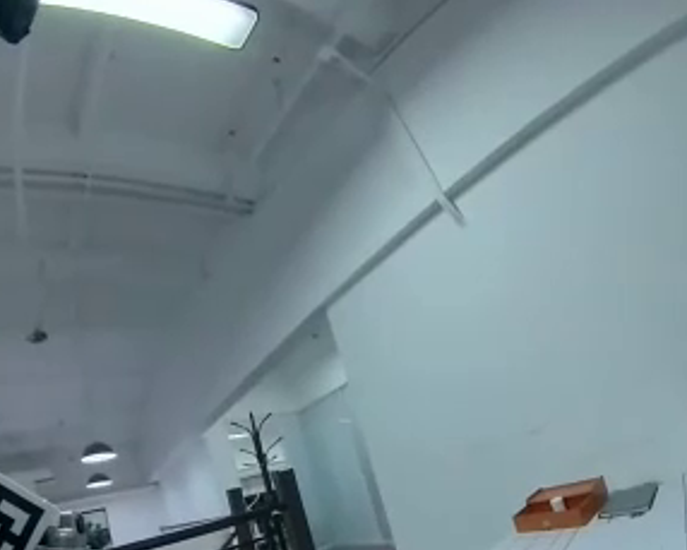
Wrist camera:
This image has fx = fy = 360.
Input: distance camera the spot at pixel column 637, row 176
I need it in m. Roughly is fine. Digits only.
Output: 1.1
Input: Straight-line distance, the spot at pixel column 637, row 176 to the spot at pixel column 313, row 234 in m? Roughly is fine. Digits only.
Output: 1.8
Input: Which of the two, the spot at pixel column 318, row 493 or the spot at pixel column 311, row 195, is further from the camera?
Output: spot at pixel column 318, row 493
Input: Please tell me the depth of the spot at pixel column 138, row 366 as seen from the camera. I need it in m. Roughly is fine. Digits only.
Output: 5.2
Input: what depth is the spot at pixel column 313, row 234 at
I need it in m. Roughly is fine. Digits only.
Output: 2.5
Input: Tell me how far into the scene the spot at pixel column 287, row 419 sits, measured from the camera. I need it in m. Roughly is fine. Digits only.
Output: 5.3
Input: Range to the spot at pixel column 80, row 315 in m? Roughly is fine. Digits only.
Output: 3.8
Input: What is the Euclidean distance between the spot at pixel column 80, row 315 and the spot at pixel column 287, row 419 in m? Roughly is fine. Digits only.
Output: 3.3
